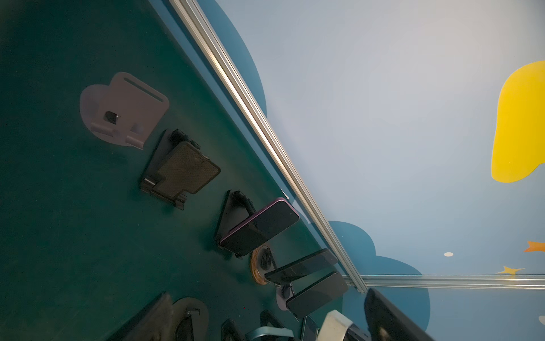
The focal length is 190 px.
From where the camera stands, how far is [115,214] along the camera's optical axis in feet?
0.82

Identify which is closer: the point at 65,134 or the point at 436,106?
the point at 65,134

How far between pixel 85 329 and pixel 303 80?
0.49 m

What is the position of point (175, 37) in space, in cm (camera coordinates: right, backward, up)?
(-19.2, -39.4, 29.3)

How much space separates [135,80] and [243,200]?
26.6cm

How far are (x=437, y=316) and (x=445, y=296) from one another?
0.08 meters

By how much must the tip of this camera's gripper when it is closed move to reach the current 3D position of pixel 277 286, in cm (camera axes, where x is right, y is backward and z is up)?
(2.5, -39.8, -18.2)

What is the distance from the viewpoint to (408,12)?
0.969ft

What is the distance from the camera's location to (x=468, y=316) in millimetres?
659

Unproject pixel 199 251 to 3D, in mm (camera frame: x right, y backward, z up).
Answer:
(-123, -338, -102)

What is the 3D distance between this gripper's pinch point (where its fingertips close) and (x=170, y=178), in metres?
0.24

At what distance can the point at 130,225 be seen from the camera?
264 millimetres

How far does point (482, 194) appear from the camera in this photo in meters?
0.47

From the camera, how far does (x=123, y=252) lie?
0.822ft

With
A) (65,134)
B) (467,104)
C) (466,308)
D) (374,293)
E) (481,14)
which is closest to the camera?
(374,293)

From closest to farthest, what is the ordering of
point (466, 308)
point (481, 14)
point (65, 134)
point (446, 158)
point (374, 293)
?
point (374, 293) < point (65, 134) < point (481, 14) < point (446, 158) < point (466, 308)

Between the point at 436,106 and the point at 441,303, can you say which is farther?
the point at 441,303

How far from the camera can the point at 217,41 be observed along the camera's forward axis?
0.35 meters

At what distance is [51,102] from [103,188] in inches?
4.20

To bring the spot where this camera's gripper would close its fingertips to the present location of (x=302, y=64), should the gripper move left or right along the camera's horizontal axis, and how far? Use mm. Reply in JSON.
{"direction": "right", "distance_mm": 69}

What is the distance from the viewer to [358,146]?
18.36 inches

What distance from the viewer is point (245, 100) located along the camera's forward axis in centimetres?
40.6

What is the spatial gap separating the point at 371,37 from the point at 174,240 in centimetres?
45.7

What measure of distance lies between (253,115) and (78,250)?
0.35m

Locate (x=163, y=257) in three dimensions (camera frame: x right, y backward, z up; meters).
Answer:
(-0.159, -0.289, -0.095)

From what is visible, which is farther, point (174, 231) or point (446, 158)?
point (446, 158)

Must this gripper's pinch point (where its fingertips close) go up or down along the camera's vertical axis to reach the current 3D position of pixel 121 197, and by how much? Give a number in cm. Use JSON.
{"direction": "up", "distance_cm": 4.0}
